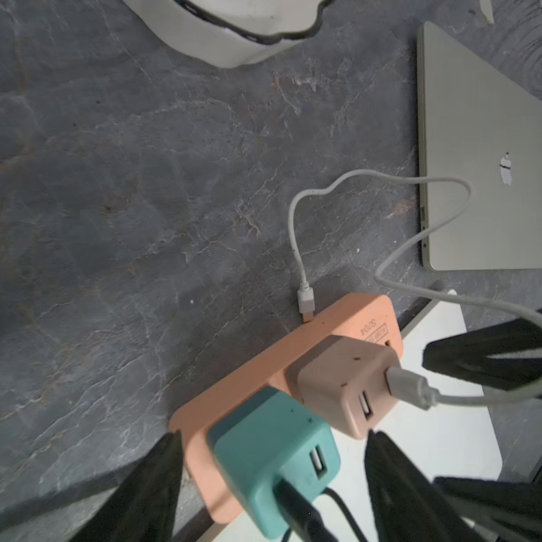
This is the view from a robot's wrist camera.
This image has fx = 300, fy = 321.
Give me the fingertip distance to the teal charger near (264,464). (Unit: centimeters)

2.2

